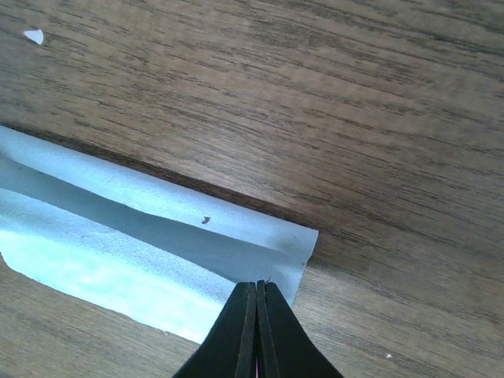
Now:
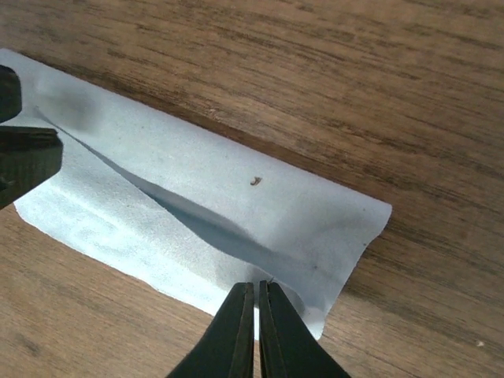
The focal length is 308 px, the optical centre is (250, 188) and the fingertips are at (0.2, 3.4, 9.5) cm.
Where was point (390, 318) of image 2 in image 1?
[318, 338]
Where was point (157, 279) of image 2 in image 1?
[123, 307]
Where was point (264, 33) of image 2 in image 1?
[200, 111]
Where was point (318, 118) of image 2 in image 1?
[246, 177]
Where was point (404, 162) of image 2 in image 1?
[314, 211]
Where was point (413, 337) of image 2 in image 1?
[337, 353]
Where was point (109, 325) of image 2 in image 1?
[80, 354]
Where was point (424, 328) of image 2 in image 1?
[345, 345]
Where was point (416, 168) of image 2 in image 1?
[323, 216]
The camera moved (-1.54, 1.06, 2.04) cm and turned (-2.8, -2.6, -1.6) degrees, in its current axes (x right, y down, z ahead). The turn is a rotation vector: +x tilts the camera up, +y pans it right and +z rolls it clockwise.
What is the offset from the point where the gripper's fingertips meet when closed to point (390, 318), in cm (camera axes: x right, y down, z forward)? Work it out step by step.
Match in image 1: (318, 338)
Lens distortion: small
Without the rotation = (318, 338) rotated by (2.8, 2.6, 1.6) degrees = (327, 323)
Shift in x = 327 - 390 = -63 px
Pixels from centre = 327 - 250 = 77 px
Depth = (focal length * move right - pixels from centre * move ahead) / shift = (308 * (-1.54) - 77 * 2.04) / (-63) = (-474.32 - 157.08) / (-63) = -631.4 / (-63) = 10.0 cm
Right of the camera = (x - centre x) * depth / focal length = (390 - 250) * 10.0 / 308 = 4.5 cm
Down from the camera = (y - centre y) * depth / focal length = (318 - 188) * 10.0 / 308 = 4.2 cm
From the fingertips = (right, down, depth) - fingertips = (4.5, 4.2, 10.0) - (0.2, 3.4, 9.5) = (4.3, 0.8, 0.5) cm
Between the fingers? maybe
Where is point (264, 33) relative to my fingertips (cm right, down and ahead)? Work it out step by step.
Match in image 1: (200, 111)
Lens distortion: small
Without the rotation = (200, 111) rotated by (2.8, 2.6, 1.6) degrees = (216, 94)
Shift in y = 94 - 33 = 61 px
Pixels from centre = 94 - 188 = -94 px
Depth = (focal length * move down - pixels from centre * move ahead) / shift = (308 * 1.06 - (-94) * 2.04) / 61 = (326.48 - (-191.76)) / 61 = 518.24 / 61 = 8.5 cm
Right of the camera = (x - centre x) * depth / focal length = (264 - 250) * 8.5 / 308 = 0.4 cm
Down from the camera = (y - centre y) * depth / focal length = (33 - 188) * 8.5 / 308 = -4.3 cm
From the fingertips = (right, down, depth) - fingertips = (0.4, -4.3, 8.5) - (0.2, 3.4, 9.5) = (0.2, -7.7, -1.0) cm
Between the fingers? no
